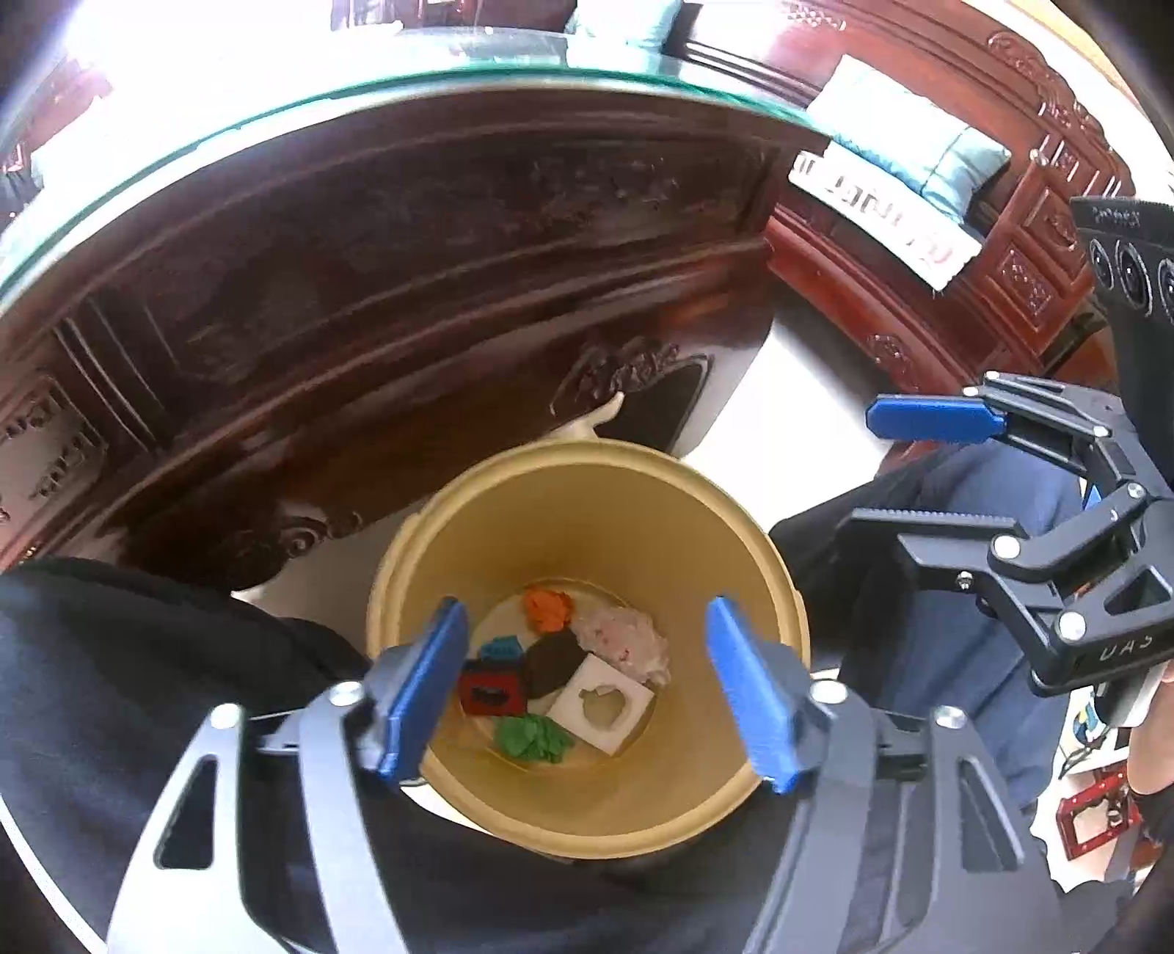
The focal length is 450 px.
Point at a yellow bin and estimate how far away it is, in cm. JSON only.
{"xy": [609, 514], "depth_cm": 39.4}
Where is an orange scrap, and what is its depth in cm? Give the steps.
Location: (548, 607)
Opposite edges: (524, 607), (570, 616)
Size in the image = √((570 − 524)² + (616 − 607)²) = 47 px
Physical size ≈ 5.4 cm
Depth = focal length × physical size ÷ size in the image = 450 × 5.4 ÷ 47 = 51.7 cm
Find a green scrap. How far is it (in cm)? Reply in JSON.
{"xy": [527, 737], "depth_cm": 42.3}
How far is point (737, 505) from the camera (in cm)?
32.9
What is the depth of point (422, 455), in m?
0.273
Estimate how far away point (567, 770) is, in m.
0.410
